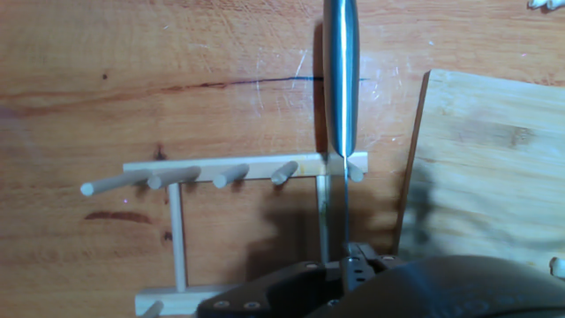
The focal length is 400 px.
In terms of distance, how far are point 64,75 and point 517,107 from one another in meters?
0.394

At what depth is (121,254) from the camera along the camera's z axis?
1.225 ft

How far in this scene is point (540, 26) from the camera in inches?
13.36

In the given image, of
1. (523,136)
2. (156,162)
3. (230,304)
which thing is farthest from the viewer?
(156,162)

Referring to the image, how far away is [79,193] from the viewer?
14.63 inches

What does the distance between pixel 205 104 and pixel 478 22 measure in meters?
0.248

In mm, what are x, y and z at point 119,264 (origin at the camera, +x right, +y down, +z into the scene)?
(-157, 97, 374)

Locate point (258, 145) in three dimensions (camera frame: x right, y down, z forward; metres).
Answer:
(-0.027, -0.014, 0.360)

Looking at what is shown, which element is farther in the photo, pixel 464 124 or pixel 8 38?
pixel 8 38

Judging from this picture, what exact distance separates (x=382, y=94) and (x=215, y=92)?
0.486ft

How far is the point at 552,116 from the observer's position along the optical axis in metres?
0.327

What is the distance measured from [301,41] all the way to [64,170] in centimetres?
24.7

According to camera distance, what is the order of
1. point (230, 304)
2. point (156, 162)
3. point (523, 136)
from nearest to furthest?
1. point (230, 304)
2. point (523, 136)
3. point (156, 162)

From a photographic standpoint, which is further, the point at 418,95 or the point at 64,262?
the point at 64,262

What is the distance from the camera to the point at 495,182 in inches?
13.10

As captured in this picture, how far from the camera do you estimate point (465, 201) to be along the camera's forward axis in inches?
13.19

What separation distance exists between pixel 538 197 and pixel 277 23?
0.264 m

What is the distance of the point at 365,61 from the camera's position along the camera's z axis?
13.76 inches

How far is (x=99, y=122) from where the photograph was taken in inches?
14.42

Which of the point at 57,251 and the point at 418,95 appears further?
the point at 57,251

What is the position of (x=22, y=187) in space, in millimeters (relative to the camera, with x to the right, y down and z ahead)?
(-248, 25, 374)

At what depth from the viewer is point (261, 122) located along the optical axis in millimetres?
358

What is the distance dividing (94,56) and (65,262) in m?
0.193
